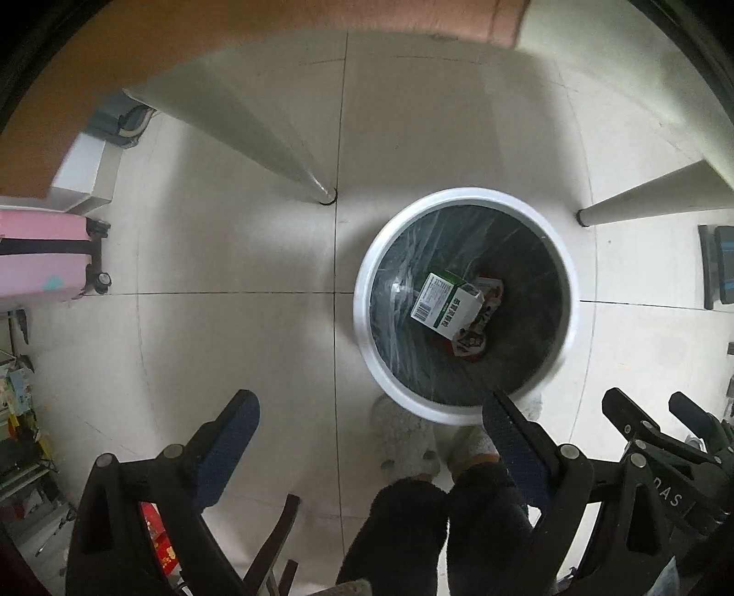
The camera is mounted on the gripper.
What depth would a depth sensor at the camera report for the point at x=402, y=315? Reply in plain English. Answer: 47.8 centimeters or so.
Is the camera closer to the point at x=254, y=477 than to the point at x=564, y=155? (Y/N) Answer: N
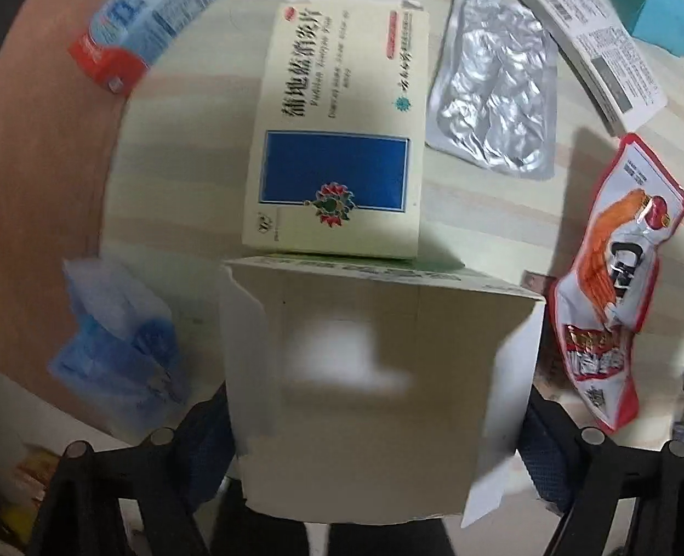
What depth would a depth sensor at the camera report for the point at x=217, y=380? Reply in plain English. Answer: 16.7 centimeters or so.
